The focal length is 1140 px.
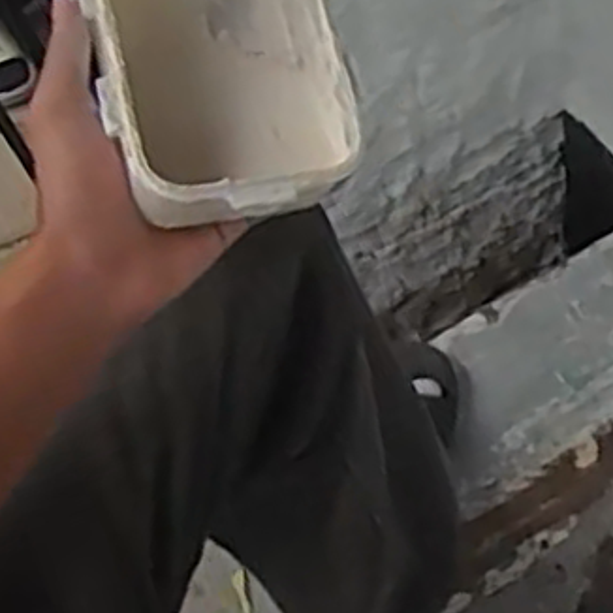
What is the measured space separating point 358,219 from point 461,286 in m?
0.29

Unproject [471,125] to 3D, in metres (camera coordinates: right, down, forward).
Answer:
(0.188, -0.207, 1.287)

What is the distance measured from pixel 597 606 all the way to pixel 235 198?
0.65 m

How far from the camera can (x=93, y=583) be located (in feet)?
1.92

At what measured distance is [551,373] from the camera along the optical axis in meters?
1.05

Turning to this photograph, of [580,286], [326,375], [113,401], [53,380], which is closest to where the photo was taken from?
[53,380]

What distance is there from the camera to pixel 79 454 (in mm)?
560

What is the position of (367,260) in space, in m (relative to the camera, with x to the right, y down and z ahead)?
(0.076, -0.057, 1.408)

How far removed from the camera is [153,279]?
482mm

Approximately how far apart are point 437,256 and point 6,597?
0.99m

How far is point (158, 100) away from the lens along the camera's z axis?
50.2 centimetres

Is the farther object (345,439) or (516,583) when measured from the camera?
(516,583)

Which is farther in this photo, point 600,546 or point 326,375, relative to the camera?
point 600,546

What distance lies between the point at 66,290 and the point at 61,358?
0.03 metres

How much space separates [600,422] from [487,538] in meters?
0.15

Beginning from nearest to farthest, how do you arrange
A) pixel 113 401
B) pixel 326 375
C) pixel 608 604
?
pixel 113 401, pixel 326 375, pixel 608 604

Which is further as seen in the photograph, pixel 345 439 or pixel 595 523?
pixel 595 523

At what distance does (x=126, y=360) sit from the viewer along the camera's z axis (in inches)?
21.92

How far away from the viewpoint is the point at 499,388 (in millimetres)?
1043

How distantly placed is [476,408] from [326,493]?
1.219 feet

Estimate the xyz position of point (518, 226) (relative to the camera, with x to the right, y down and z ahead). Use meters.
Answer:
(0.287, -0.107, 1.531)

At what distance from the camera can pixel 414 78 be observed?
3.799 feet

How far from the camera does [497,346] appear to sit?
1.06 metres
